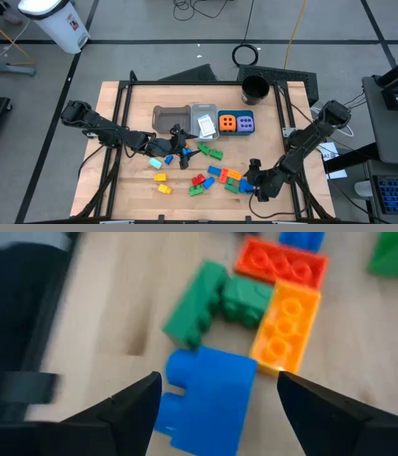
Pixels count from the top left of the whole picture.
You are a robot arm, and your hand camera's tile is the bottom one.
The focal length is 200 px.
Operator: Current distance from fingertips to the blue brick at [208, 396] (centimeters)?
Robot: roughly 2 centimeters
